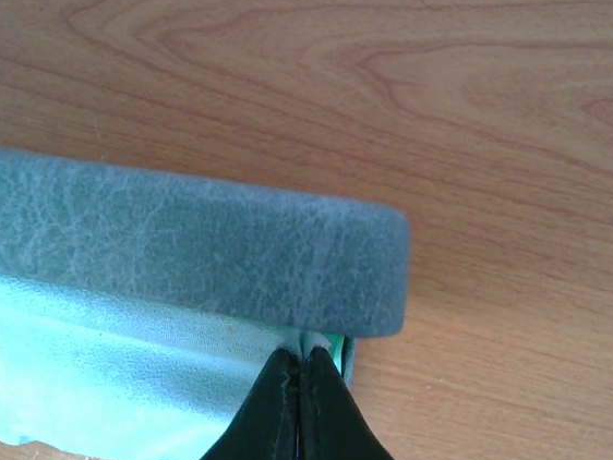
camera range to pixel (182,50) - 0.135 metres
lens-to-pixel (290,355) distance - 0.089 metres
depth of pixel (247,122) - 0.135 metres
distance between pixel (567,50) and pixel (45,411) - 0.181 metres
